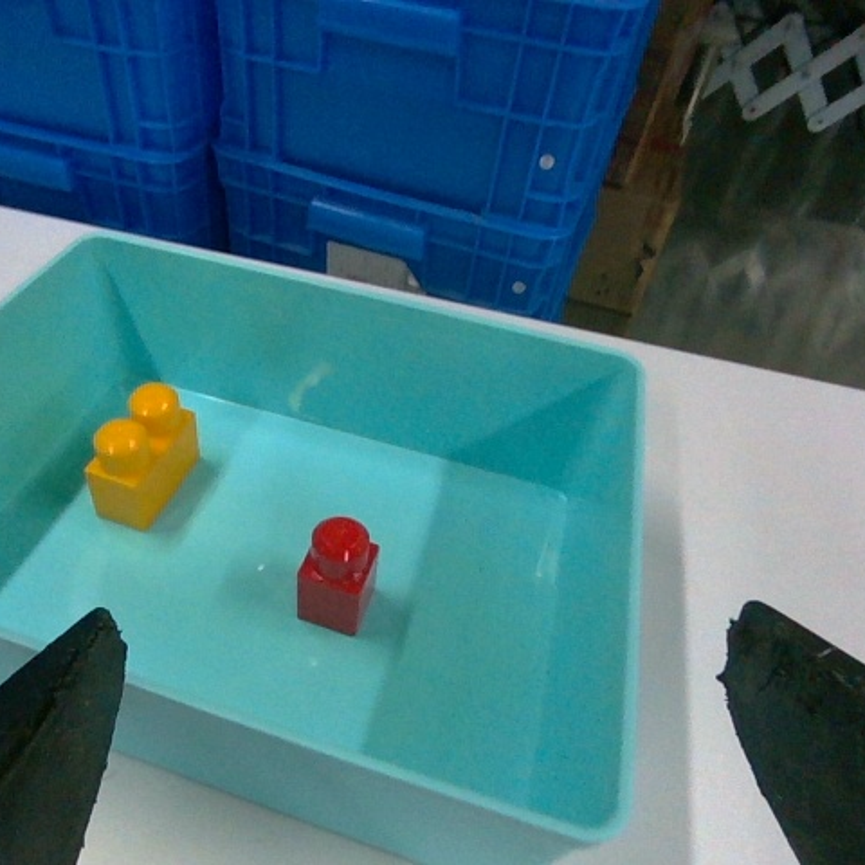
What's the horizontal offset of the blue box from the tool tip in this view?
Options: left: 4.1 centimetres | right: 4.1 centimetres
left: 4.1 centimetres
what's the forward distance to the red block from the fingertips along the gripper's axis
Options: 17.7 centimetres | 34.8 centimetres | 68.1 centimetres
17.7 centimetres
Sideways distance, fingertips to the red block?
Left: 1.8 centimetres
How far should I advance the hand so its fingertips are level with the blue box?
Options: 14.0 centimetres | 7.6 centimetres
7.6 centimetres
